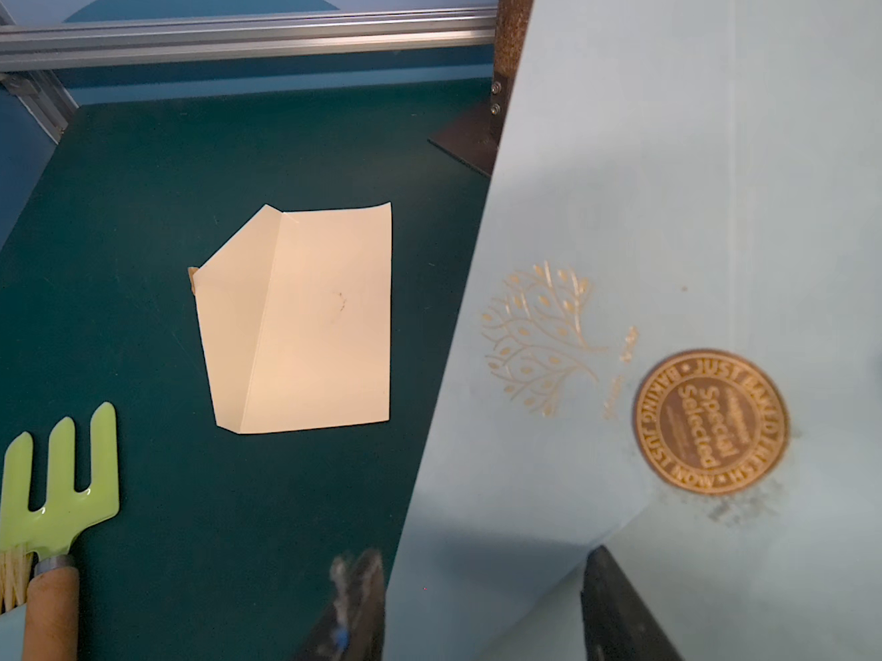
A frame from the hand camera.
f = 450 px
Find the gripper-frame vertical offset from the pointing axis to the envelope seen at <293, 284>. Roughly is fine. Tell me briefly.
It's 8 centimetres down in the gripper's frame.
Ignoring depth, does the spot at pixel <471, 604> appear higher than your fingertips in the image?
Nope.
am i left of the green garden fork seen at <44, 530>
Nope.
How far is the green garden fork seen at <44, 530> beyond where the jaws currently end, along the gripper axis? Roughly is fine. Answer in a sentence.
The along-axis distance from the fingertips to the green garden fork seen at <44, 530> works out to 13 centimetres.
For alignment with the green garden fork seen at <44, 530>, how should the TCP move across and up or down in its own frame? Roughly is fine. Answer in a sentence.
The gripper should go 28 centimetres to the left and 17 centimetres down.
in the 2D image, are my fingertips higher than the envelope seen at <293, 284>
Nope.
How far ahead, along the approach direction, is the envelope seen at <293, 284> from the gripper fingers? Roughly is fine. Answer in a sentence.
The approach-axis offset between the TCP and the envelope seen at <293, 284> is 30 centimetres.
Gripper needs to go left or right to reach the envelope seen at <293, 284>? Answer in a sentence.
From the hand's current position, the envelope seen at <293, 284> is to the left.
